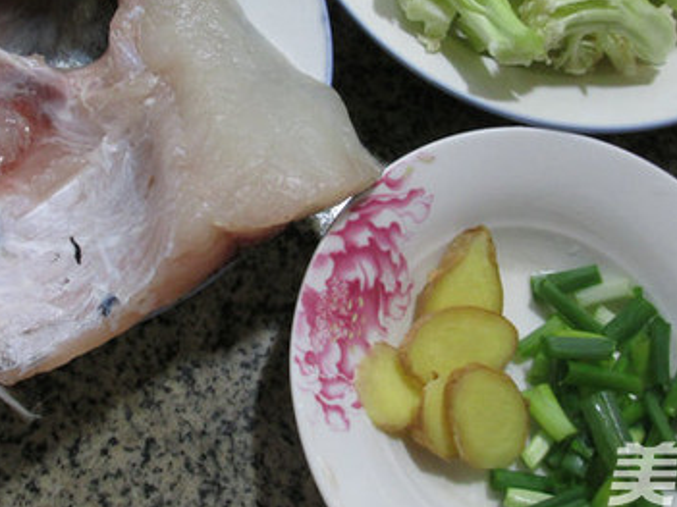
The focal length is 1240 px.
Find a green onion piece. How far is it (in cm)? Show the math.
Pixel: (602, 378)
Opposite edges: (566, 371), (643, 386)
Apparent span = √((643 - 566)² + (386 - 371)²) = 78 px
Physical span ≈ 2.8 cm
Depth = focal length · physical span / apparent span = 1240 · 2.8 / 78 = 44.5 cm
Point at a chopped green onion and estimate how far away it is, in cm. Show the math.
Pixel: (604, 425)
Opposite edges: (596, 392), (614, 467)
Apparent span = √((614 - 596)² + (467 - 392)²) = 77 px
Physical span ≈ 2.7 cm
Depth = focal length · physical span / apparent span = 1240 · 2.7 / 77 = 43.5 cm
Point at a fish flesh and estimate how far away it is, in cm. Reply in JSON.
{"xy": [33, 68], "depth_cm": 44.9}
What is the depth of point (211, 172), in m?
0.430
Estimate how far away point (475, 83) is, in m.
0.493
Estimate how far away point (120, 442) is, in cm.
46.3
